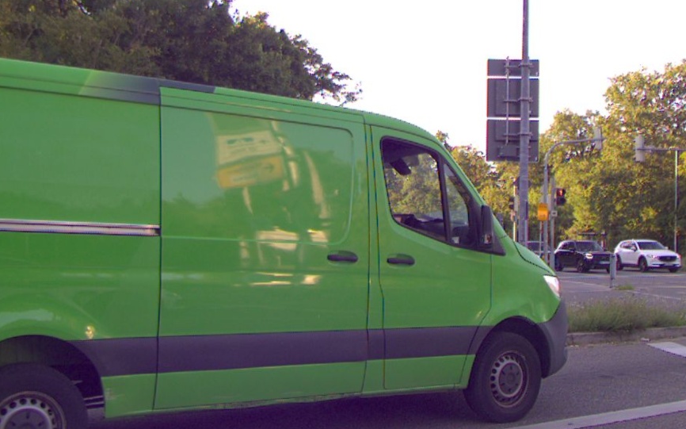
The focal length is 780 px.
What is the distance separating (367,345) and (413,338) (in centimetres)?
40

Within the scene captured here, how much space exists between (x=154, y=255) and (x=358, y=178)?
156cm

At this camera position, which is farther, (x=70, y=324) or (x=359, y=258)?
(x=359, y=258)

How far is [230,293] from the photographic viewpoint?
190 inches

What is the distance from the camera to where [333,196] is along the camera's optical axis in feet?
17.7

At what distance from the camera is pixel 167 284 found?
4.65 meters

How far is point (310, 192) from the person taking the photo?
5280 millimetres

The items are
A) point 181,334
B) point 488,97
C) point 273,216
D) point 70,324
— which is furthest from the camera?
point 488,97

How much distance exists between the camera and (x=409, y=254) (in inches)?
226

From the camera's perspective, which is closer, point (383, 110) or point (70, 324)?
point (70, 324)

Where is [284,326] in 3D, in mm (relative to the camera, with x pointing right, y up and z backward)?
(-390, -703, -5098)

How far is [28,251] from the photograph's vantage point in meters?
4.22

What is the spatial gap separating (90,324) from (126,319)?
202 millimetres

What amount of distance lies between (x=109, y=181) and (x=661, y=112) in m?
81.3

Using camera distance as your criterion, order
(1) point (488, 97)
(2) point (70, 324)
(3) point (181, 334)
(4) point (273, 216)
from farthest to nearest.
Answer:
(1) point (488, 97) → (4) point (273, 216) → (3) point (181, 334) → (2) point (70, 324)

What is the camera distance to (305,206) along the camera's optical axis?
5.23m

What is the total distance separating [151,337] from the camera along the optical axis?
4605mm

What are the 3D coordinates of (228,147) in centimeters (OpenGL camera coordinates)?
(-74, 41, -496)

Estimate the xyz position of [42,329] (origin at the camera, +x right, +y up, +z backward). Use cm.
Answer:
(-166, -61, -424)

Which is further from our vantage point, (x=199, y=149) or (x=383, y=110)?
(x=383, y=110)

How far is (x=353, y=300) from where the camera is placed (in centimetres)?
541

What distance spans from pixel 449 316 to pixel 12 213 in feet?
10.4

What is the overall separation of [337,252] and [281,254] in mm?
425
